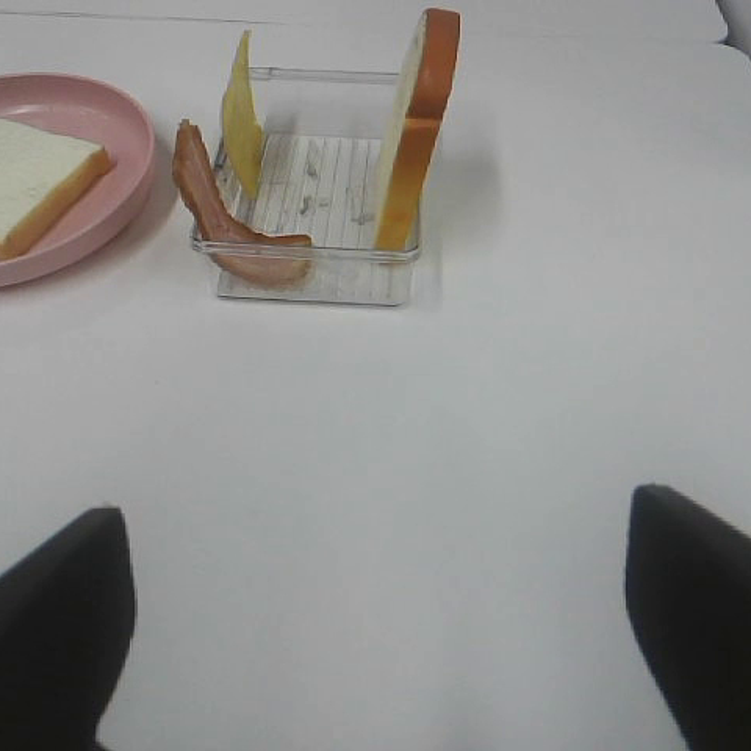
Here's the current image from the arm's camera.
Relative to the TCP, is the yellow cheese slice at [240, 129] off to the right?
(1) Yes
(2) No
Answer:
2
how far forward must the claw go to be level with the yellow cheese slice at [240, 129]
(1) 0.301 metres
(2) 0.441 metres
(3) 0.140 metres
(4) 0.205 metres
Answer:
2
